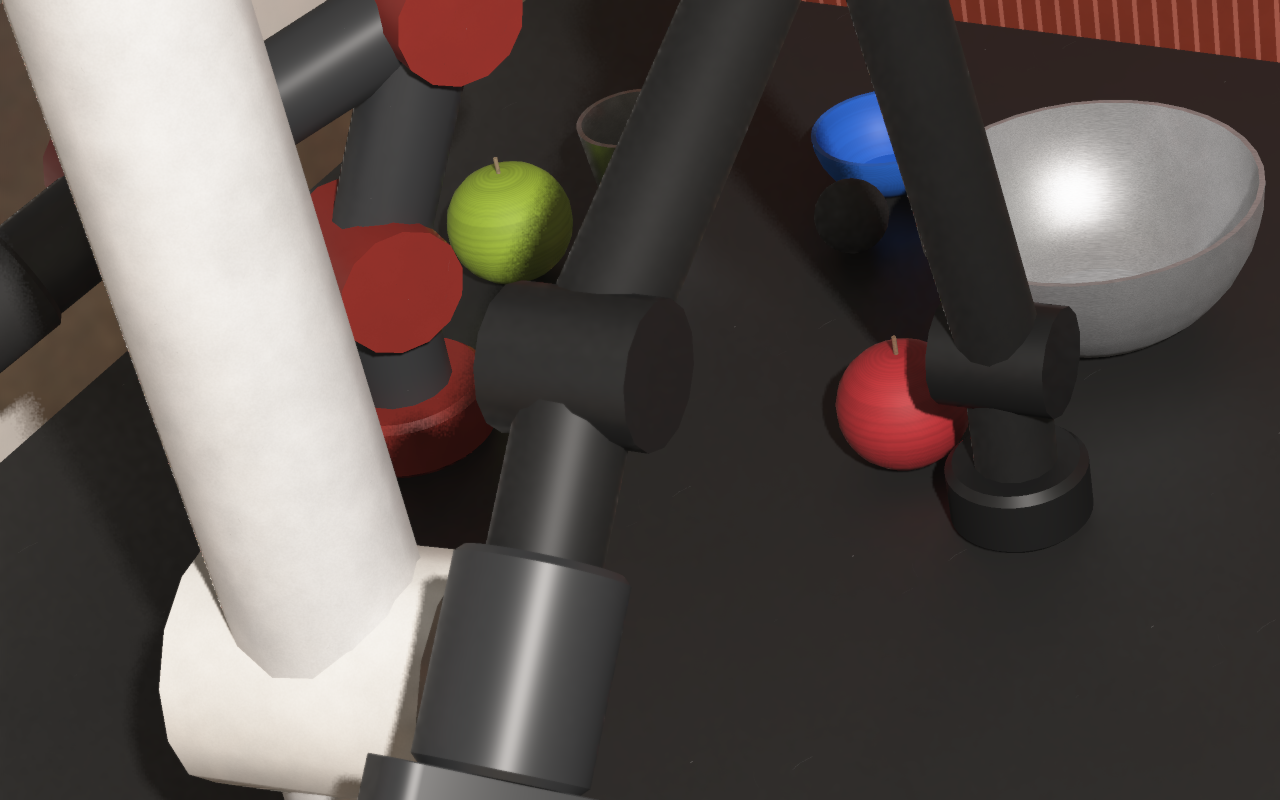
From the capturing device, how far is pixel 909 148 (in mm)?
1304

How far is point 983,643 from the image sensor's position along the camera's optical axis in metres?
1.415

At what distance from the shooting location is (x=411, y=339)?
61.57 inches

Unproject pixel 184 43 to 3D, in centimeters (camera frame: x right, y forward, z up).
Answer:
(-15.1, 98.8, 11.8)

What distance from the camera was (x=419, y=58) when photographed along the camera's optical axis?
1.491 metres

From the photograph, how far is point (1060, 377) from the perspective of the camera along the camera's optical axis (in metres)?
1.425

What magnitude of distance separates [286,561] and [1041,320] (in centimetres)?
44.6

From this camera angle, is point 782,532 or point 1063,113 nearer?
point 782,532

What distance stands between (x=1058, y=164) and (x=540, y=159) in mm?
356

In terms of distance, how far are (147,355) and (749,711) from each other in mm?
436

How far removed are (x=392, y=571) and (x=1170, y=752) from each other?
1.287 feet

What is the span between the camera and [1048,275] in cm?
165.0

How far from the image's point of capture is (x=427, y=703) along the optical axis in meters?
1.017

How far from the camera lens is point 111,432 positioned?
1691 mm

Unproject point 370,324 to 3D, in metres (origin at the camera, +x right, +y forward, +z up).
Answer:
(-0.140, 1.547, 0.039)

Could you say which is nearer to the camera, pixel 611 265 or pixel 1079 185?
pixel 611 265

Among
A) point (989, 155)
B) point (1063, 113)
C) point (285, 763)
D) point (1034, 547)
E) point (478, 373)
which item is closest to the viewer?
point (478, 373)
